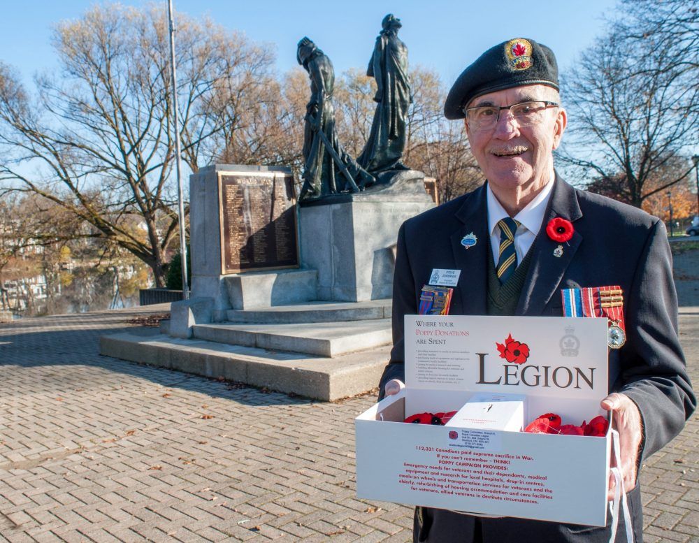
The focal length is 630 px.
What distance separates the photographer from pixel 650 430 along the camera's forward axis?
1.65 metres

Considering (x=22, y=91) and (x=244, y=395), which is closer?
(x=244, y=395)

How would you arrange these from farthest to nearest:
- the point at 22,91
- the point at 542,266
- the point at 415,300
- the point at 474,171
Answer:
the point at 474,171 > the point at 22,91 > the point at 415,300 > the point at 542,266

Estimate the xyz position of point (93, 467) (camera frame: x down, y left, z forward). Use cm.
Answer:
(166, 216, 535)

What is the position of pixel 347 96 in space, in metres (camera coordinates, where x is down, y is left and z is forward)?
(-9.71, 0.14, 35.12)

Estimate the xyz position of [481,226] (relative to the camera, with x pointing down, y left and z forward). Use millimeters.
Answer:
(-148, -439, 2105)

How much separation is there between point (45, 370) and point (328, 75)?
722 cm

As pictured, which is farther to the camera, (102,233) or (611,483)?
(102,233)

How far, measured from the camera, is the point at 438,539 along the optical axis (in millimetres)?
1920

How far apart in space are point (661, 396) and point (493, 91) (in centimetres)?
101

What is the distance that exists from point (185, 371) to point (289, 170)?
170 inches

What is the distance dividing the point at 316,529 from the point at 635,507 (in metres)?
2.50

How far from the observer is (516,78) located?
76.1 inches

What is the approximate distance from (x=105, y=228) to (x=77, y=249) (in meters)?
4.34

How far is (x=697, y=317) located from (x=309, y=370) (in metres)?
9.14

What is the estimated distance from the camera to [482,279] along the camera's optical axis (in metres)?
2.01

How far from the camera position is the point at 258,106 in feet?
92.2

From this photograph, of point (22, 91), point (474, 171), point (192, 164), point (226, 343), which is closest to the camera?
point (226, 343)

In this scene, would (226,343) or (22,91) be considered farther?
(22,91)

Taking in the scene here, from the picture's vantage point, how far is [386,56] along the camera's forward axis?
12289mm

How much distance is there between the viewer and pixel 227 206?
35.0ft

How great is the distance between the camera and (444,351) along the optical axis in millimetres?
1766

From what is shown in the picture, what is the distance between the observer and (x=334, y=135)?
12430mm
